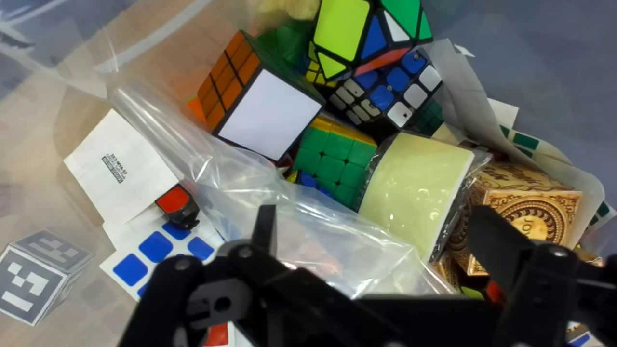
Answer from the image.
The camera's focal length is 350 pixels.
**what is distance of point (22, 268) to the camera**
Point (22, 268) lies at roughly 30.0 centimeters from the camera.

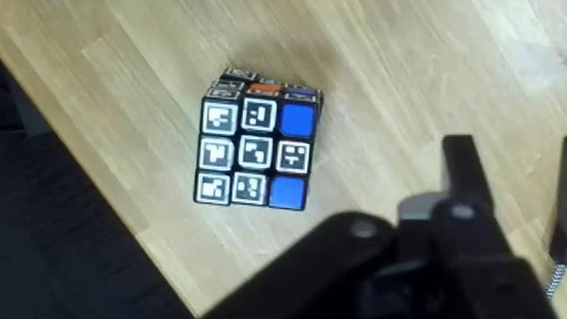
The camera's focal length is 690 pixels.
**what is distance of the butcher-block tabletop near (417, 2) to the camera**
The butcher-block tabletop near (417, 2) lies at roughly 36.4 centimeters from the camera.

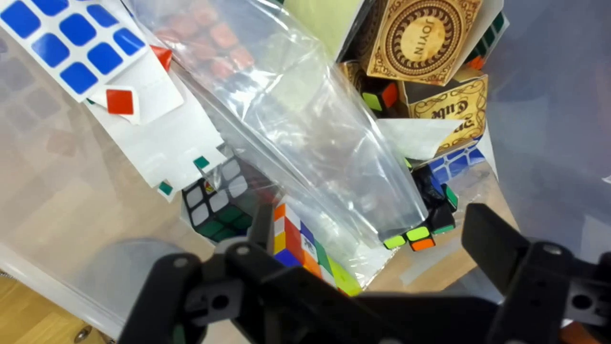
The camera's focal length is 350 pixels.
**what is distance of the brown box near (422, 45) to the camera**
The brown box near (422, 45) lies at roughly 21.9 centimeters from the camera.

